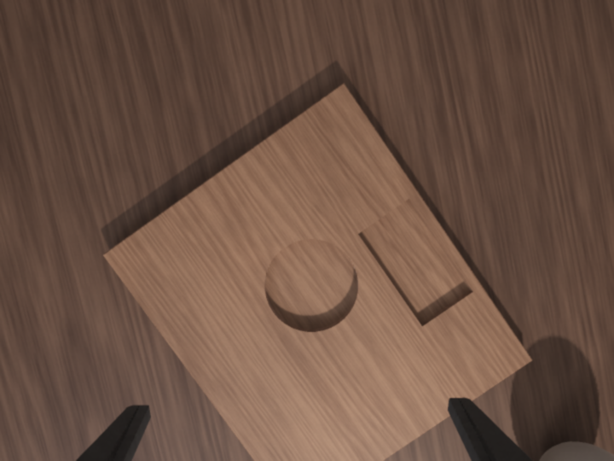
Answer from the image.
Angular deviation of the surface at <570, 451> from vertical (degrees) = 5
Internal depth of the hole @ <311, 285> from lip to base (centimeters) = 0.5
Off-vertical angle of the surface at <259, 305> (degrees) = 90
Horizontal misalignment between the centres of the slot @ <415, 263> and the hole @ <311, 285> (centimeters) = 5.0
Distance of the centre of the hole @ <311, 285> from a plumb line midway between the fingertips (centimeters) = 1.3
